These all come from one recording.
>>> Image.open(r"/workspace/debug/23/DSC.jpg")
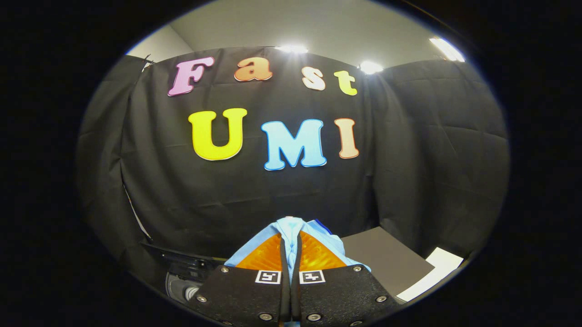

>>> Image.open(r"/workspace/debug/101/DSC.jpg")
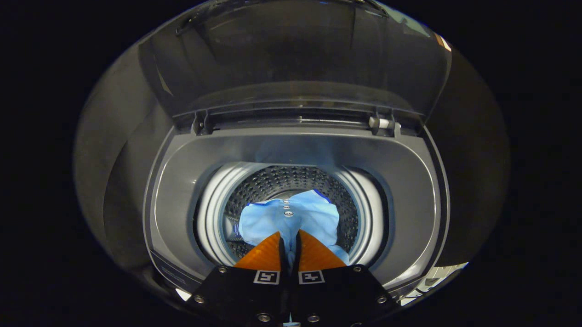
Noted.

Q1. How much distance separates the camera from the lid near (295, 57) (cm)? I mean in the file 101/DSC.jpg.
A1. 12.1

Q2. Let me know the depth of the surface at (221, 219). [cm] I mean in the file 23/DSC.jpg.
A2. 75.3

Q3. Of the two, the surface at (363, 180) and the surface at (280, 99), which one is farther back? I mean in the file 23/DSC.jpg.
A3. surface at (363, 180)

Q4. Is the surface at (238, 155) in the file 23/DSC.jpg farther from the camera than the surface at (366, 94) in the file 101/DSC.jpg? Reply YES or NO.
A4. YES

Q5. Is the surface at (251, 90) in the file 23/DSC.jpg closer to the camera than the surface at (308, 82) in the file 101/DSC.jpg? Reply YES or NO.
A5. NO

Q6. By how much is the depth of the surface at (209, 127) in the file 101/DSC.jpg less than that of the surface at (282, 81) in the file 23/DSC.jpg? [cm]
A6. 59.8

